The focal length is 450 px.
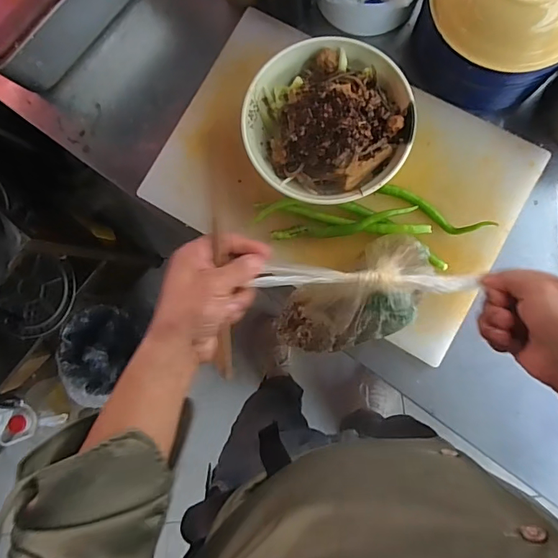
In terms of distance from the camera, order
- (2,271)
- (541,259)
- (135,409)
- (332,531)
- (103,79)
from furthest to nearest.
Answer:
(2,271) > (103,79) > (541,259) > (135,409) > (332,531)

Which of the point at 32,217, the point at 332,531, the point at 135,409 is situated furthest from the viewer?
the point at 32,217

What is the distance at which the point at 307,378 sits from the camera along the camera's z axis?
1.358m

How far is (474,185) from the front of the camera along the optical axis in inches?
24.76

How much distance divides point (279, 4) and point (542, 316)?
1.740 ft

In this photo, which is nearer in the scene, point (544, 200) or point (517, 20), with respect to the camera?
point (517, 20)

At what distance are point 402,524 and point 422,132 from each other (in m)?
0.520

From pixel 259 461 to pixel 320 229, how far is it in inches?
11.87

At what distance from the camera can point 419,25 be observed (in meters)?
0.624

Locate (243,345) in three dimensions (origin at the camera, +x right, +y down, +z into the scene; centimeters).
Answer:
(-10.1, 18.3, 131.9)

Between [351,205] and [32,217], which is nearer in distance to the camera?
[351,205]

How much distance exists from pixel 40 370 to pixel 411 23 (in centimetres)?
138.2

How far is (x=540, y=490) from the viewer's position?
2.036 feet

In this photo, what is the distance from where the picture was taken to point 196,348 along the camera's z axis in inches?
15.87

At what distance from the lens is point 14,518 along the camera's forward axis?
1.163ft

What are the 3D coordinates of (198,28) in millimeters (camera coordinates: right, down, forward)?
(-129, -400, 686)

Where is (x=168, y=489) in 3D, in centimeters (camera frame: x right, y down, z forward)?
(-8.8, 16.5, 37.9)

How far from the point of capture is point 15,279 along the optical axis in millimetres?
1050

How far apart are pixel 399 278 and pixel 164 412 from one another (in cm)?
24.8

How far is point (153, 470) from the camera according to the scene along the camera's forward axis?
0.367m

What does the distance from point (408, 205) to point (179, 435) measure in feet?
1.338

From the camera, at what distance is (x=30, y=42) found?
55.6 centimetres

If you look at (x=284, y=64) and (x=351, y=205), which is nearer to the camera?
(x=284, y=64)
